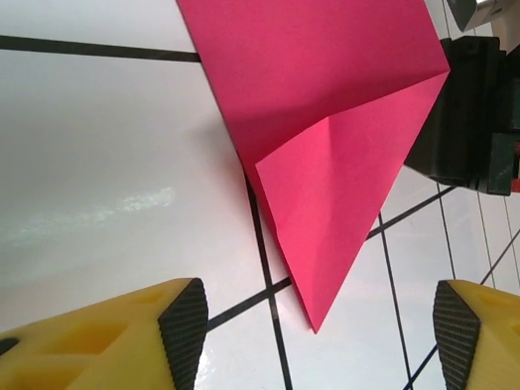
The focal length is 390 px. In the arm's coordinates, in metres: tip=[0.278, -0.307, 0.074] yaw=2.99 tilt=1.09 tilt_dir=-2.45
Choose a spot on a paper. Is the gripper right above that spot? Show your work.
Paper: at (307, 17)
Spot straight below the gripper: (169, 284)
Gap right in the picture ≈ 0.033 m
Gap up in the picture ≈ 0.107 m
Picture right, in the arm's axes = (cos(yaw), sin(yaw)) = (cos(2.99), sin(2.99)) = (-0.989, 0.151)
Picture up, in the arm's axes = (-sin(yaw), cos(yaw)) = (-0.151, -0.989)
Move = gap right × picture right + gap up × picture up = 0.033 × (-0.989, 0.151) + 0.107 × (-0.151, -0.989) = (-0.049, -0.101) m
Target = tip + move = (0.278, -0.307) + (-0.049, -0.101) = (0.229, -0.408) m
Length of the move = √((-0.049)² + (-0.101)²) = 0.112 m
Lined up (within 0.02 m)? 0.112 ≥ 0.02, so no
